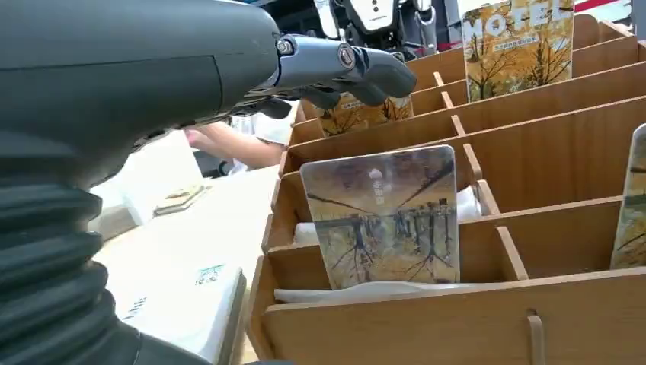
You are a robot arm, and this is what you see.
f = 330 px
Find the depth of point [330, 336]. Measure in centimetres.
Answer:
12cm.
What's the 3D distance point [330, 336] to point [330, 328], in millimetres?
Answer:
4mm.
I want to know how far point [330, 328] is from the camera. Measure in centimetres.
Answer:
11cm.
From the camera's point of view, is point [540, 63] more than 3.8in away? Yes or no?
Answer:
Yes.
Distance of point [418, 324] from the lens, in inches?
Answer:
4in.
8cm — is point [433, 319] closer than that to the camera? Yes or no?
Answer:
No.
